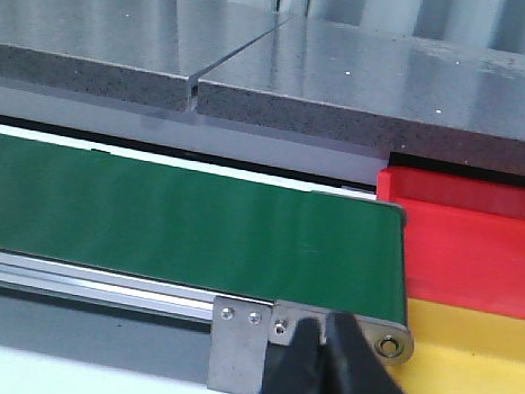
Query: Which lateral direction should the long matte green belt at [80, 206] be displaced in so that it is horizontally centred in the frame, the camera remaining stationary?
Result: Right.
Query: Assess: does a 0.15 metres forward motion of the gripper take the fingertips past the long matte green belt at [80, 206]?
Result: No.
